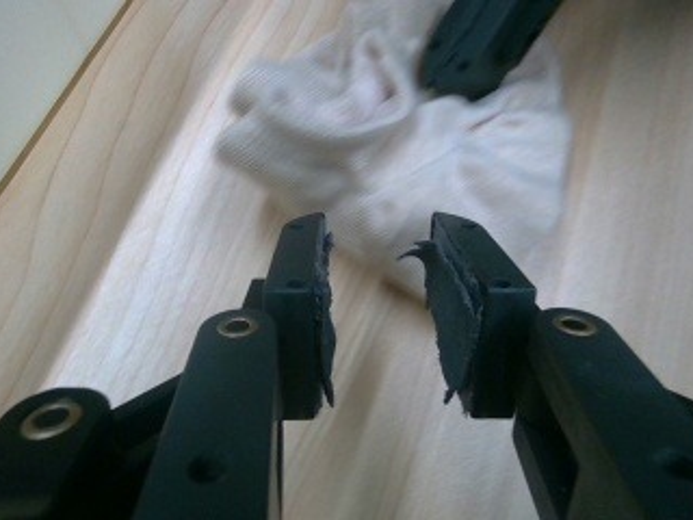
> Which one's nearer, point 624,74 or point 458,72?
point 458,72
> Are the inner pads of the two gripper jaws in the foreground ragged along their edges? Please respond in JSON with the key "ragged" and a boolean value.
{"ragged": true}
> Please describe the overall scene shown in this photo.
Two dark gripper jaws with torn inner pads extend into the foreground above a light wooden surface. Beyond them lies a crumpled, pale piece of fabric, slightly out of focus. Another dark object, partly cut off by the top of the image, is positioned over the fabric.
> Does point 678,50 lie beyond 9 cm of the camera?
yes
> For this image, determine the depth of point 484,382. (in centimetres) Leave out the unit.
8
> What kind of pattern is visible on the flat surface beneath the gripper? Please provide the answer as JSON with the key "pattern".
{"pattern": "wood grain"}
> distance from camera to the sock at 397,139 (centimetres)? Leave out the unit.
12
